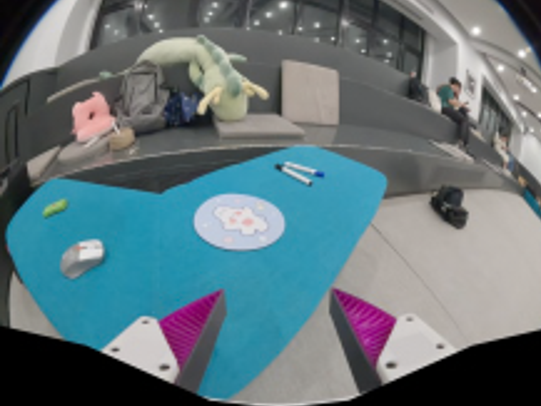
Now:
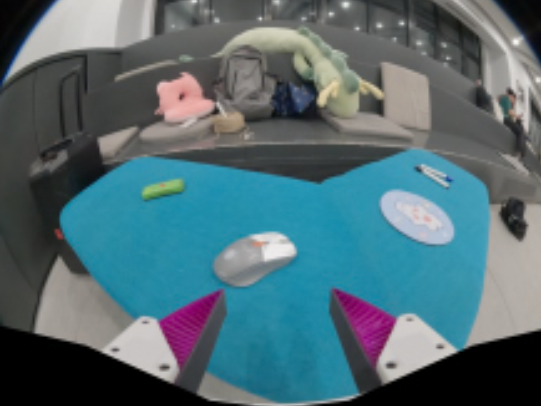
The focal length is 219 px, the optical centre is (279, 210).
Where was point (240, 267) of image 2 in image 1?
[68, 265]
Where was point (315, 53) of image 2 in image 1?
[207, 60]
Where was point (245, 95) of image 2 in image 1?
[139, 110]
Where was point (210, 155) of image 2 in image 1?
[99, 172]
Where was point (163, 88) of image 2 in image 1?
[77, 109]
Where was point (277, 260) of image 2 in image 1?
[89, 260]
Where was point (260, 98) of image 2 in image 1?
[152, 111]
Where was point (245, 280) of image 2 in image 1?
[73, 274]
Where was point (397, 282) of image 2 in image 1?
[170, 286]
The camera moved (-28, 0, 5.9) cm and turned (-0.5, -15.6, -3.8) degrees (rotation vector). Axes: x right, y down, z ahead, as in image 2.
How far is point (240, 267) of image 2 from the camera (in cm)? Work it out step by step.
Same point in image 1: (68, 265)
Lens distortion: too large to triangulate
Estimated depth ≈ 28.9 cm
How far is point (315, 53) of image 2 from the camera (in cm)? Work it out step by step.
Same point in image 1: (207, 60)
Lens distortion: too large to triangulate
Estimated depth ≈ 97.5 cm
